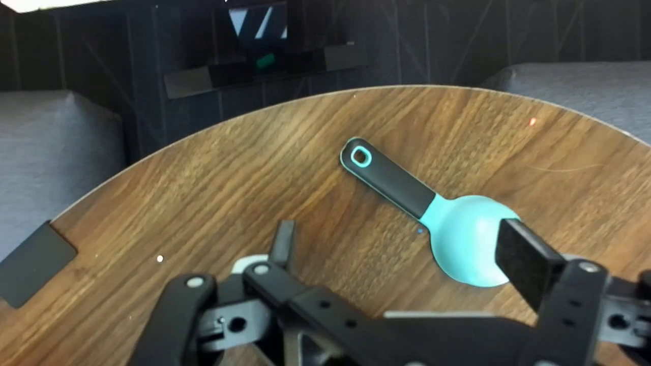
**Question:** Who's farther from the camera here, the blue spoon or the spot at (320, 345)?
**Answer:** the blue spoon

